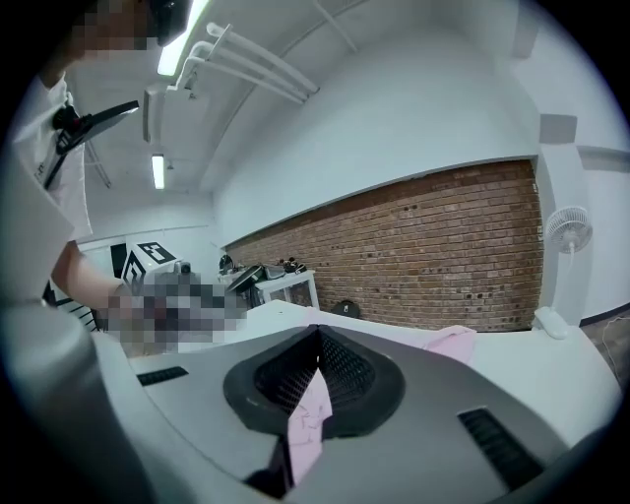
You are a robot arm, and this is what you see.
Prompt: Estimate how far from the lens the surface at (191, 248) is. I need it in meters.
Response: Depth: 3.220 meters.

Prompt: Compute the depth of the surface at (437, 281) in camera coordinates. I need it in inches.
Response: I'd estimate 39.5 inches.

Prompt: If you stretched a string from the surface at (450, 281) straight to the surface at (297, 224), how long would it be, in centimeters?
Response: Just about 170.7 centimeters.

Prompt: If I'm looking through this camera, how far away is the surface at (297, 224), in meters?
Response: Depth: 1.862 meters.

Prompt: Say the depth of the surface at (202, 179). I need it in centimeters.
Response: Its depth is about 282.7 centimeters.

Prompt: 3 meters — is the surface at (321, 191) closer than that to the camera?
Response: yes

